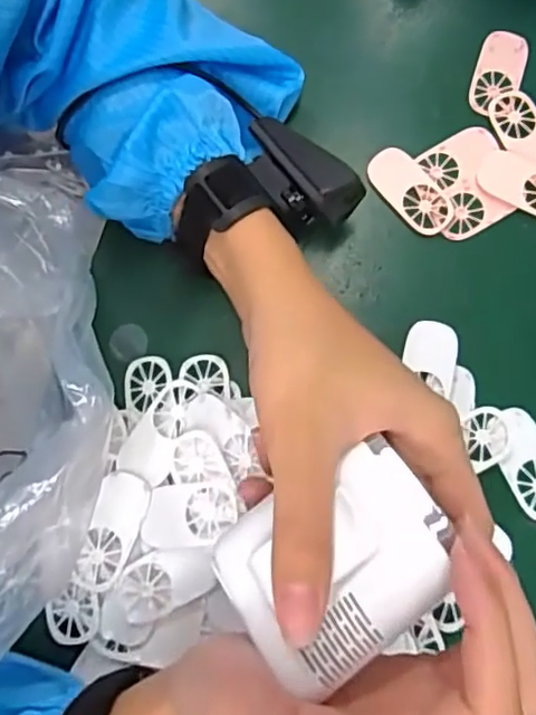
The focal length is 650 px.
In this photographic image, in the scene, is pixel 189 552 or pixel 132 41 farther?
pixel 189 552

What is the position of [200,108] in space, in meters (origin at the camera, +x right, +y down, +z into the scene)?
(-0.034, -0.124, 0.306)

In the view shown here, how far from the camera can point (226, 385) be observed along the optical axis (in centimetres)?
37.2

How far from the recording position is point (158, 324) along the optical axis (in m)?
0.385

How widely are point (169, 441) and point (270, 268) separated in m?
0.128

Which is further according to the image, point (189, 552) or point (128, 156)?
point (189, 552)

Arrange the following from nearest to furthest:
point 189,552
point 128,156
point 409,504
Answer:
point 409,504 → point 128,156 → point 189,552

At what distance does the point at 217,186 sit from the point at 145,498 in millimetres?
168

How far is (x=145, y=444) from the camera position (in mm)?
367

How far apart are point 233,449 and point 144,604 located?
8.7cm

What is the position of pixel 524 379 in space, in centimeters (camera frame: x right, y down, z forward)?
(14.4, 1.0, 36.8)

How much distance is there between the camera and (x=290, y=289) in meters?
0.277

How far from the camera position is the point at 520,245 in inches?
14.50

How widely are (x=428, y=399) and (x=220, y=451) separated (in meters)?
0.124

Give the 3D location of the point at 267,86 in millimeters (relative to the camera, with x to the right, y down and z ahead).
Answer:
(-1, -154, 344)

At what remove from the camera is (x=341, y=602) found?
0.254m

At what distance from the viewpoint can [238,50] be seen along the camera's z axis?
1.080ft

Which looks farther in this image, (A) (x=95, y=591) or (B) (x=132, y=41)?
(A) (x=95, y=591)

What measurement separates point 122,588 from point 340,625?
15.4 cm

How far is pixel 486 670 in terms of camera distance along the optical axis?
0.720ft

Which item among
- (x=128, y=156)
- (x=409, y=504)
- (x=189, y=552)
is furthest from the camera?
(x=189, y=552)

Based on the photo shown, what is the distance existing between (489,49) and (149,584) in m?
0.360

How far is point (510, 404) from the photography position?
368 mm
